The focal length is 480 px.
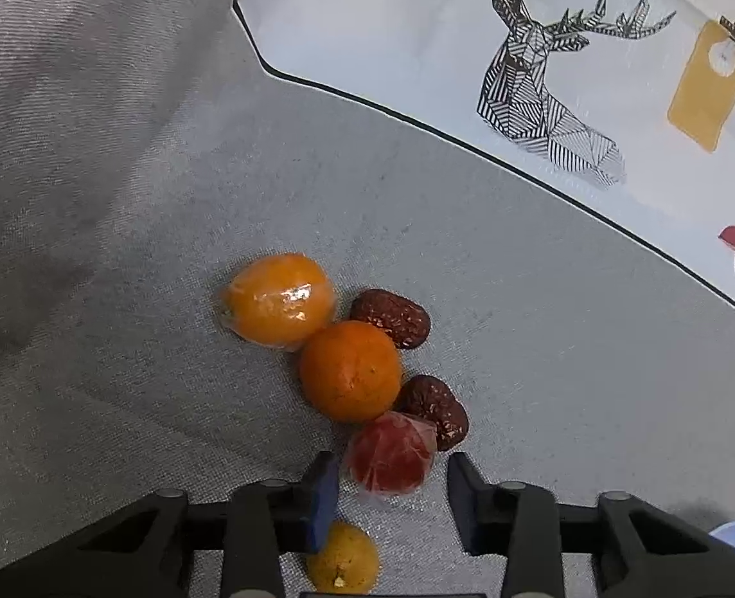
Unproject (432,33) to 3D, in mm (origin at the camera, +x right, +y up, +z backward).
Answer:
(43, 192, -304)

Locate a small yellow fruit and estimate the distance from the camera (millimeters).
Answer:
(342, 557), 144 millimeters

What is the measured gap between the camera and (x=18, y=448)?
144 millimetres

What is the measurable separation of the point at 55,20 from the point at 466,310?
214mm

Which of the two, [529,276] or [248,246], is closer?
[248,246]

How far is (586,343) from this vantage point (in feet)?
0.801

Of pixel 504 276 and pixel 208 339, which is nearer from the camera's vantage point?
pixel 208 339

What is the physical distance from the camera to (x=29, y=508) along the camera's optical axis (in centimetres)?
13.6

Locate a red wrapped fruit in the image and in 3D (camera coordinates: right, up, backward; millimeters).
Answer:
[390,454], at (8, -55, -162)

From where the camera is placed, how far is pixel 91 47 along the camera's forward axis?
135 mm

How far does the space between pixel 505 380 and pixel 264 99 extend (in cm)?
19.9

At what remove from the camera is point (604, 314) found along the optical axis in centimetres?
25.7

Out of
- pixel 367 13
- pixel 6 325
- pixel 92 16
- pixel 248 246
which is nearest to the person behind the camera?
pixel 92 16

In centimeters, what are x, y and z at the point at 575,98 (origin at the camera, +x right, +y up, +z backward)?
(15.4, 15.6, -31.6)

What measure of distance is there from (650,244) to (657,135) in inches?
3.97

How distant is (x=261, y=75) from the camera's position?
0.255m

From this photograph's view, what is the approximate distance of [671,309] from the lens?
0.279m

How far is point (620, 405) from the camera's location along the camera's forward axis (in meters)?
0.233

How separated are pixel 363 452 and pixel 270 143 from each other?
0.535ft
